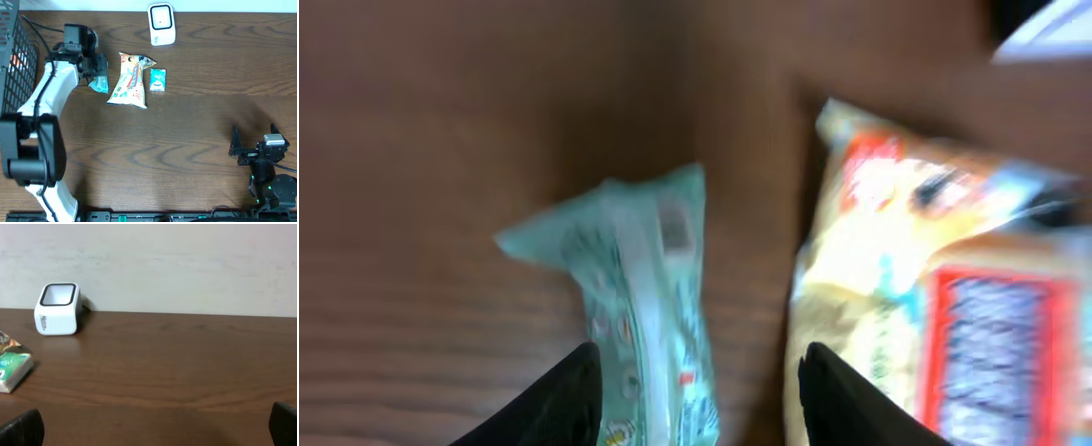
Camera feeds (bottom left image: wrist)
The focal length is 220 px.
Fingertips: closer than 30 centimeters to the scanner at (58, 307)? (yes/no) no
fingertips to the green box at (3, 371) under 20 centimeters? (yes/no) no
